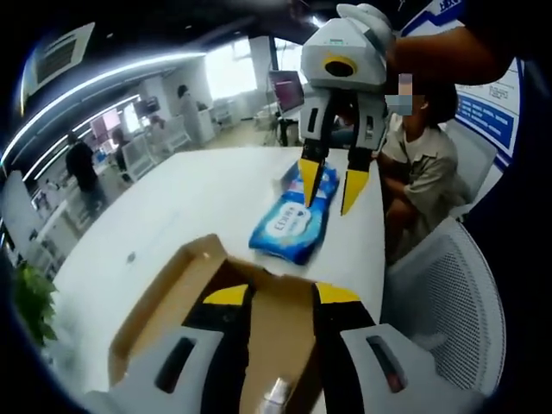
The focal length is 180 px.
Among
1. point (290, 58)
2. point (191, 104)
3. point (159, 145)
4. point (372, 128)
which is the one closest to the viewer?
point (372, 128)

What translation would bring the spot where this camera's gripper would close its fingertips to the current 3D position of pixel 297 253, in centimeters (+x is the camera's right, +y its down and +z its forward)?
(2.9, 3.1, 17.7)

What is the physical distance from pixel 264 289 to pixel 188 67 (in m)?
5.868

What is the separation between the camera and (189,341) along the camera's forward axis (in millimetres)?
47

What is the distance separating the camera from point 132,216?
530mm

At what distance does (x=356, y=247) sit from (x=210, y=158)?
0.764 meters

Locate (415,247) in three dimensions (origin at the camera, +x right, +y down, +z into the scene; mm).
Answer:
(216, 70, 233)

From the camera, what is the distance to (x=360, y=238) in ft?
1.137

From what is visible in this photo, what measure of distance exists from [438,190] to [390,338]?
72.8 cm

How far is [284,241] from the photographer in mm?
325

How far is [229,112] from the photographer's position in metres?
4.169

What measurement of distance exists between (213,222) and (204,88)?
16.945ft

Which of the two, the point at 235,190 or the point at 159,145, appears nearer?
the point at 235,190

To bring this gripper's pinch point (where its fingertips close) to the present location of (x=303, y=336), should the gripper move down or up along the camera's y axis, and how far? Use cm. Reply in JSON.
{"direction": "down", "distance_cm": 14.2}

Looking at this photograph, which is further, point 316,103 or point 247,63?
point 247,63

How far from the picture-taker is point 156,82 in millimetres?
3540

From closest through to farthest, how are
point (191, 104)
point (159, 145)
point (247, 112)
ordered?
point (159, 145) → point (191, 104) → point (247, 112)

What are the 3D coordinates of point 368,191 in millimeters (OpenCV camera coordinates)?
(236, -36, 459)

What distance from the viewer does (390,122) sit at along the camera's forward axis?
27.47 inches

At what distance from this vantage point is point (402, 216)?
0.705 meters

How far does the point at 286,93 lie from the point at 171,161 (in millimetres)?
769

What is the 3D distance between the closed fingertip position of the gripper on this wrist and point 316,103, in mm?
164

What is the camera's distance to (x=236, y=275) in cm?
25.8

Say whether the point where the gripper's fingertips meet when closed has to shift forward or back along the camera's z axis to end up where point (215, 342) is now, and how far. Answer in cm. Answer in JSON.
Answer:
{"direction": "back", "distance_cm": 7.4}

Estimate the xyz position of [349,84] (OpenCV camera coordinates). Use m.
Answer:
(0.062, -0.112, 0.134)

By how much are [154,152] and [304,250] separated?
2.809 meters

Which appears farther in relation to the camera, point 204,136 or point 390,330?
point 204,136
